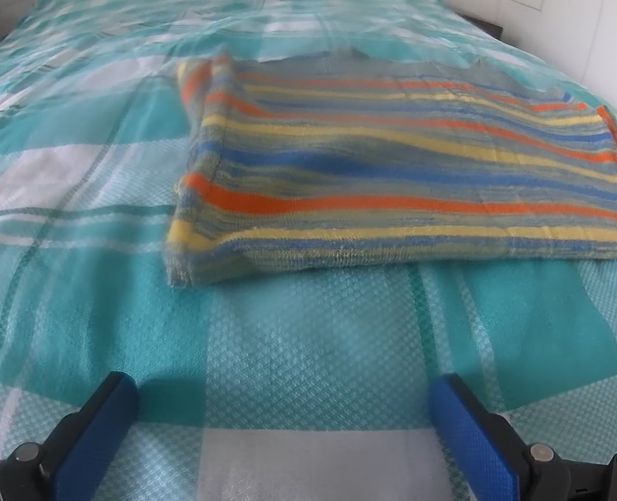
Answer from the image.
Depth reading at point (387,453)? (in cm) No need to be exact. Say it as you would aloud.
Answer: nine centimetres
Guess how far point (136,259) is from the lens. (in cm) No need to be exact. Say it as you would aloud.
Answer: thirteen centimetres
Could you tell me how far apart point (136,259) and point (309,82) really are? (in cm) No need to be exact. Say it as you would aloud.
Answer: twenty-one centimetres
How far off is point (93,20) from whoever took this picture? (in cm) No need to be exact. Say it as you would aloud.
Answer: seventy-seven centimetres
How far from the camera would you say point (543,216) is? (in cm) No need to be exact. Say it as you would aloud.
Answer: seventeen centimetres
